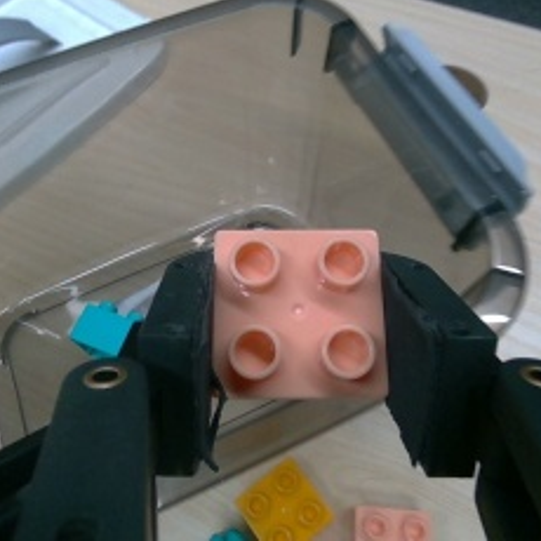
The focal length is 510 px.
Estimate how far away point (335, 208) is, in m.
0.262
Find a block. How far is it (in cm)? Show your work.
Location: (297, 292)
Edge pixels: (299, 231), (299, 396)
Apparent size = 396 − 231 = 165 px
Real size ≈ 3.0 cm
Distance from the camera = focal length × real size / apparent size = 510 × 3.0 / 165 = 9.3 cm
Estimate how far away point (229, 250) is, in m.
0.097
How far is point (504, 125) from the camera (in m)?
0.334
